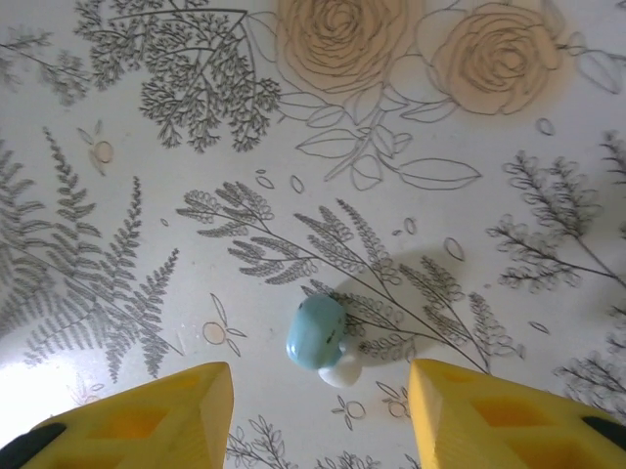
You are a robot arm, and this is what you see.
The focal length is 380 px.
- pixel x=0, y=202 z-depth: 5.9 in.
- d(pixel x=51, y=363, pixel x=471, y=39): 7.4 in.
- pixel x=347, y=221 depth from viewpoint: 4.3 in.
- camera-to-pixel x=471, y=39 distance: 3.7 in.
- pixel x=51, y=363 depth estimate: 6.1 in.
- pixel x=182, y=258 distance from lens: 5.1 in.
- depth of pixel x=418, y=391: 3.4 in.
